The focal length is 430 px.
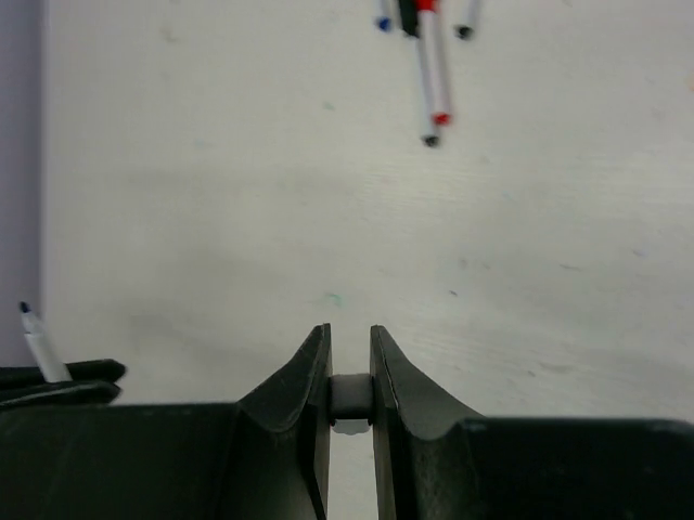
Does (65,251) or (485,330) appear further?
(65,251)

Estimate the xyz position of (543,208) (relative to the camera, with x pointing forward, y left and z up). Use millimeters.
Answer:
(245, -108, 34)

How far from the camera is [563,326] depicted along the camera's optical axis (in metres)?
0.241

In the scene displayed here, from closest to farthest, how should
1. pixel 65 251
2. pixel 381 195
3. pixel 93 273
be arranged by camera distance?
pixel 381 195 → pixel 93 273 → pixel 65 251

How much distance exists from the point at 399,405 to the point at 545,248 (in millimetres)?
197

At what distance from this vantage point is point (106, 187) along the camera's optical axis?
1.695 feet

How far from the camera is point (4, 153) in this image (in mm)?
601

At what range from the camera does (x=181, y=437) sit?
33mm

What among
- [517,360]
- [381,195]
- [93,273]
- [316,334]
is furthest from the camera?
[93,273]

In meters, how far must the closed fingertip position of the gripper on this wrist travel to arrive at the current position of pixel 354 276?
0.171

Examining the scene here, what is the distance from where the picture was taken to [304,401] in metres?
0.083

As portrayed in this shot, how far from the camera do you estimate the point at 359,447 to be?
1.060ft

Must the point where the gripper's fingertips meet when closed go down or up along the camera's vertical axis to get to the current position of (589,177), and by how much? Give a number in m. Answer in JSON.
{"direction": "up", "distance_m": 0.067}

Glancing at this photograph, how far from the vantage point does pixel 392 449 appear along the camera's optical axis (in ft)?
0.211

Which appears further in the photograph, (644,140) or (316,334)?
(644,140)

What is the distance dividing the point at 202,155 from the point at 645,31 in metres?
0.357

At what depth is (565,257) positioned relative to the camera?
239 millimetres

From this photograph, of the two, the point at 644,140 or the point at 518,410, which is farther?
the point at 518,410

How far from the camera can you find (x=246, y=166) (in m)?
0.379

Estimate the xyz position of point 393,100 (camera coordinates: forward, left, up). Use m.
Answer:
(0.296, -0.026, 0.116)

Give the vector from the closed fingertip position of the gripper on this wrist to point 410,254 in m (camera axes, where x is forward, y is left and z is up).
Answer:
(0.144, -0.039, 0.027)

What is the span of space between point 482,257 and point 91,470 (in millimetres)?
255

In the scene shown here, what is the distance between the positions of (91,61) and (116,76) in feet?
0.220

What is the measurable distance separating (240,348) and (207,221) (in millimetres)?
126

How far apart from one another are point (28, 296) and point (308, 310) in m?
0.558

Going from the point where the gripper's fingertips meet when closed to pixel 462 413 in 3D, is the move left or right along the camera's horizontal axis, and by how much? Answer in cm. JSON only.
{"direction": "right", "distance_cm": 2.1}

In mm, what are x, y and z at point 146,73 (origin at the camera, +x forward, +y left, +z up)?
(460, 228, 211)
